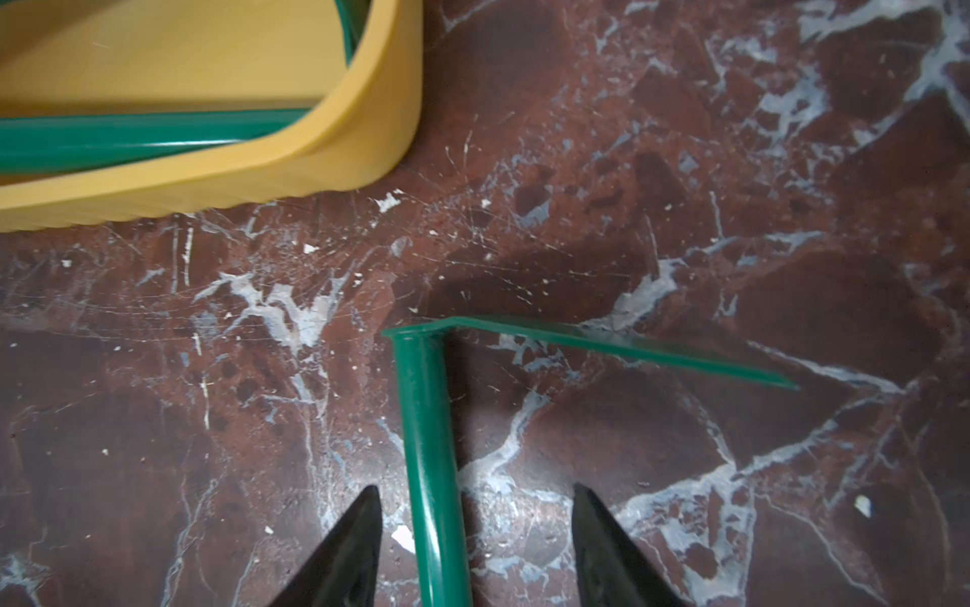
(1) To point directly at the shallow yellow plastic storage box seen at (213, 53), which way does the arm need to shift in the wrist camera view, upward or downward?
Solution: up
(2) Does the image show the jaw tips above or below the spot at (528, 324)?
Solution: below
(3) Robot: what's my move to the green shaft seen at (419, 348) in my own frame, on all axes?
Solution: 1.0in left / 0.2in up / 2.4in forward
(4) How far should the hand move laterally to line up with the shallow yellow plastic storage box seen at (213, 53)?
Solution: 6.0in left
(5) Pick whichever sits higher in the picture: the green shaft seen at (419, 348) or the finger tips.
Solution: the green shaft seen at (419, 348)
